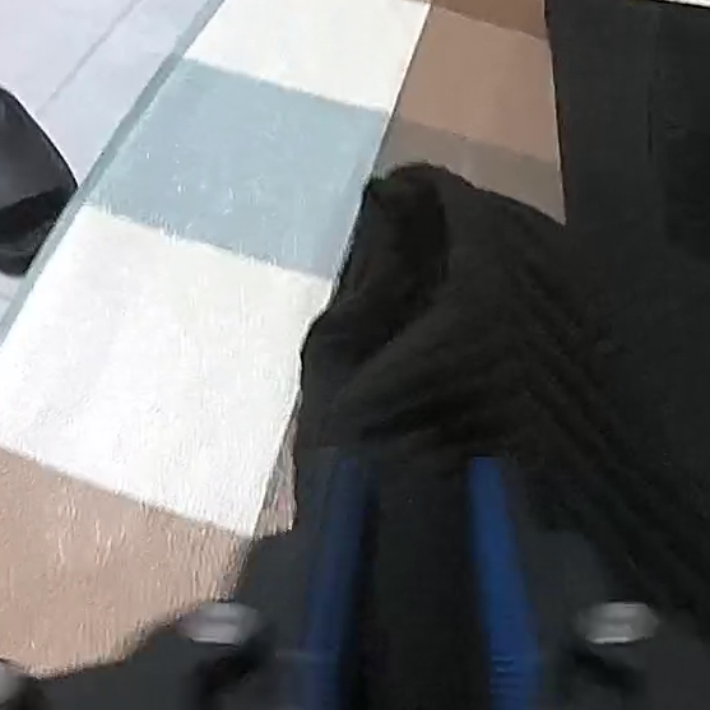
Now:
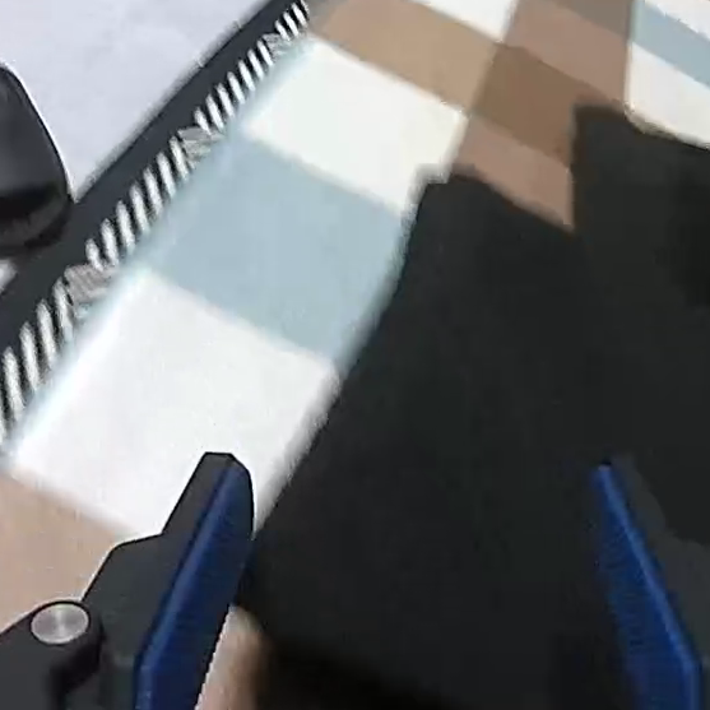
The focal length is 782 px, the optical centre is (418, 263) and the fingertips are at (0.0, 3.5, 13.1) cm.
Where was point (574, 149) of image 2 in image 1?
[548, 21]
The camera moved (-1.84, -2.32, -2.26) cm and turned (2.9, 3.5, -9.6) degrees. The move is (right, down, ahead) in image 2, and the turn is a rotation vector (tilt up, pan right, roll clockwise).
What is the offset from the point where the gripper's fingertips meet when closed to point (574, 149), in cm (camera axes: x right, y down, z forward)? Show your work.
Same point in image 1: (548, 21)
Lens distortion: too large to triangulate
Depth by eye ≈ 31.8 cm
Right of the camera ≈ 6.5 cm
Down from the camera ≈ -4.7 cm
Offset = (right, down, depth) - fingertips = (6.5, -4.7, 31.8) - (0.0, 3.5, 13.1) = (6.5, -8.2, 18.7) cm
Between the fingers? no
